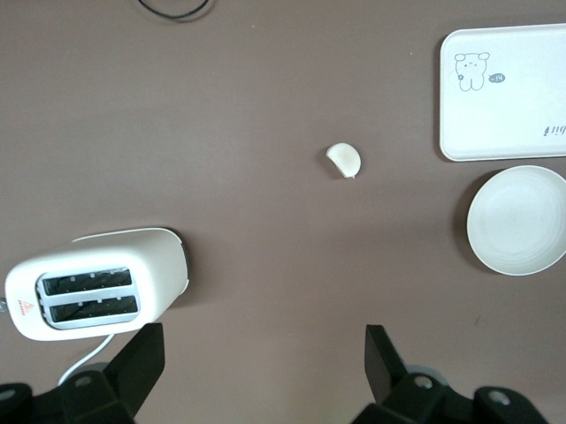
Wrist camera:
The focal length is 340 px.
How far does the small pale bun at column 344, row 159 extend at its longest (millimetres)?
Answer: Roughly 65 mm
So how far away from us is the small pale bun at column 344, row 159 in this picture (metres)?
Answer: Roughly 0.595 m
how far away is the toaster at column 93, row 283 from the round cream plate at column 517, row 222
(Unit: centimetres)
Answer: Roughly 73.2 cm
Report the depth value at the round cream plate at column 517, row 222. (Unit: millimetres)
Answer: Roughly 627 mm
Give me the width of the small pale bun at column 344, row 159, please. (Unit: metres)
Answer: Roughly 0.046 m
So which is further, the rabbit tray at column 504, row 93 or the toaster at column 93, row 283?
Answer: The rabbit tray
